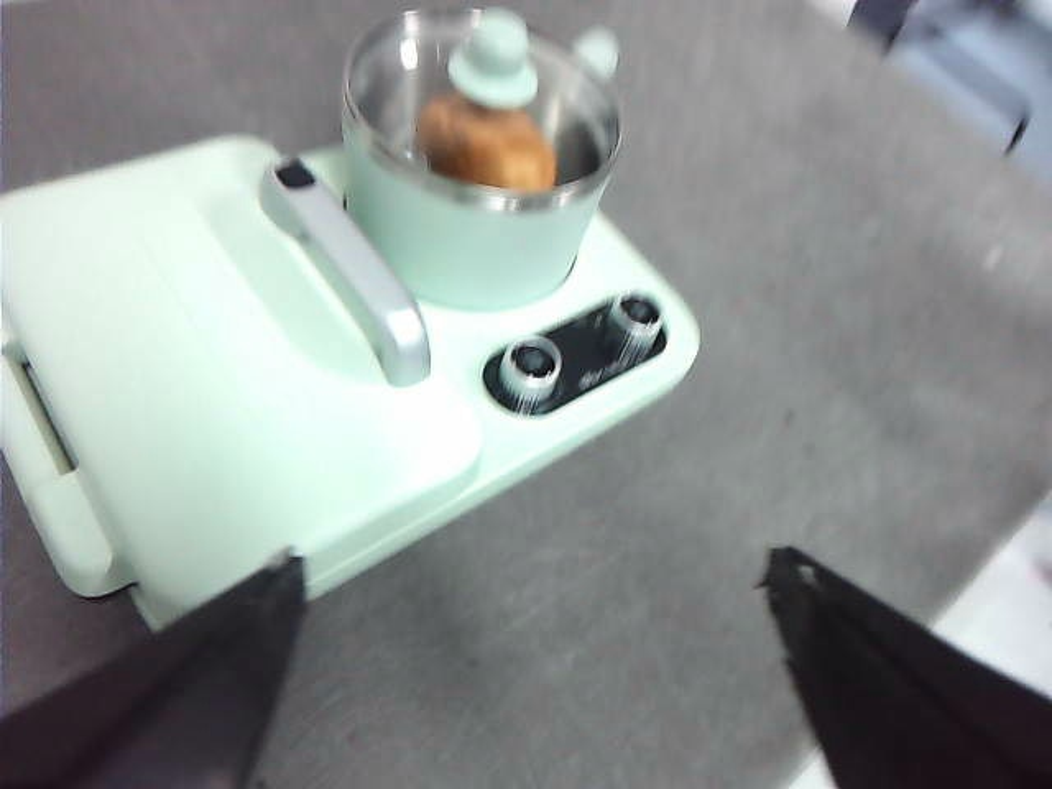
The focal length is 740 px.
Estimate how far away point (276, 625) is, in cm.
11.2
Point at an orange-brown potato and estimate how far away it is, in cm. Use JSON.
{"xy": [472, 143], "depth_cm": 41.1}
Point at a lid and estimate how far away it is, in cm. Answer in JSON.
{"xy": [421, 56], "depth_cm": 44.6}
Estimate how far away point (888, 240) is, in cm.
68.4
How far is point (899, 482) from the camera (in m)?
0.525
